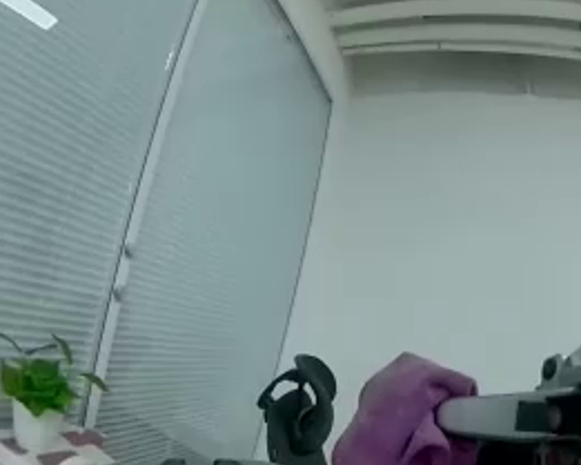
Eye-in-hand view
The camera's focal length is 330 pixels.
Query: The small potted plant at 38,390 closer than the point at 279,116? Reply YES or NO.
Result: YES.
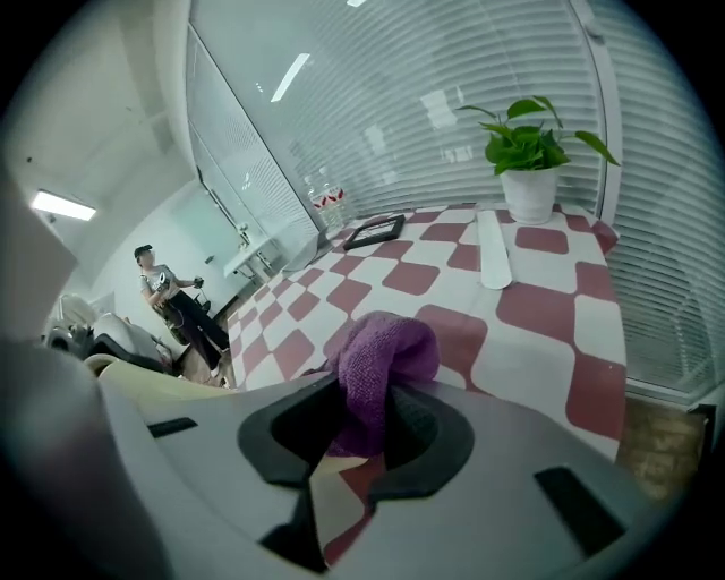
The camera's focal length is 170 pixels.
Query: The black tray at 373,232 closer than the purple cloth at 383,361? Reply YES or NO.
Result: NO.
